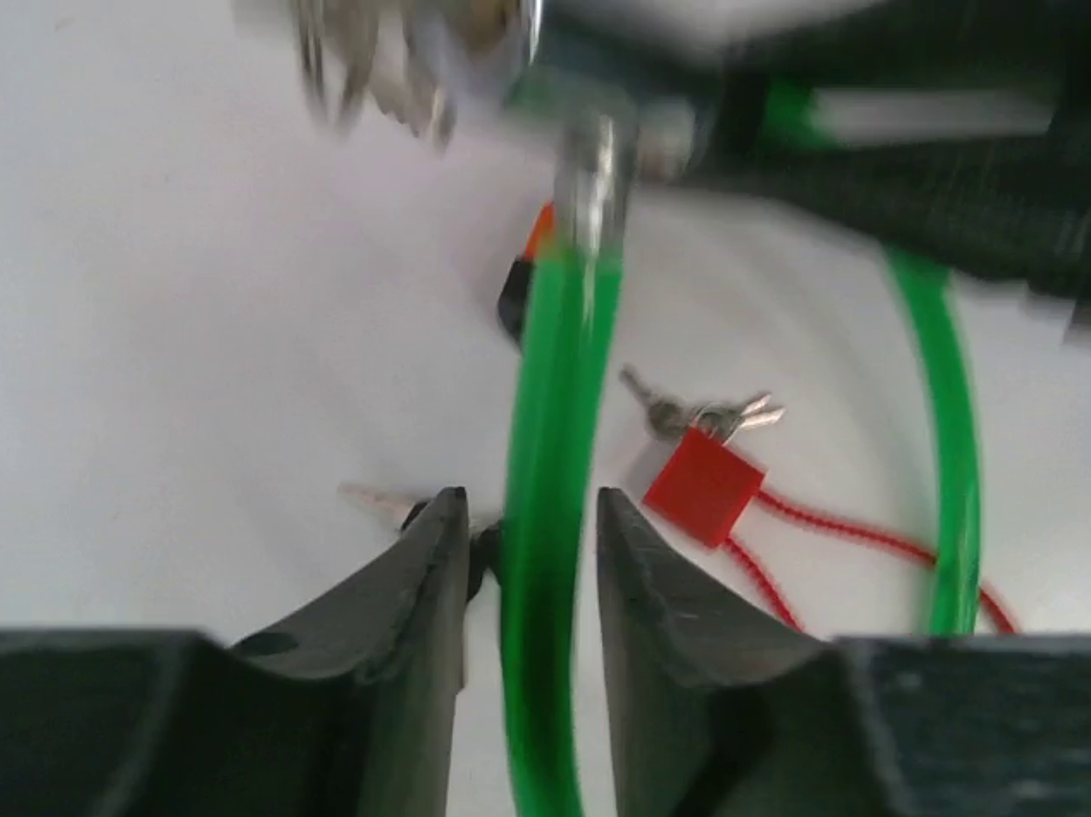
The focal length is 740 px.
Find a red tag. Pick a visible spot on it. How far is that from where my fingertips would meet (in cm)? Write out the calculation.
Where the fingertips would meet: pixel (533, 502), depth ≈ 14.9 cm
Red tag: pixel (704, 489), depth ≈ 25.7 cm
Forward = object depth - fingertip depth = 25.7 - 14.9 = 10.8 cm
Right of the fingertips ≈ 5.8 cm
Down from the fingertips ≈ 0.8 cm
Total distance = √(forward² + right² + down²) = √(10.8² + 5.8² + 0.8²) = 12.3 cm
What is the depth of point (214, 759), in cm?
3.8
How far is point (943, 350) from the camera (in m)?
0.261
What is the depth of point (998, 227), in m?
0.097
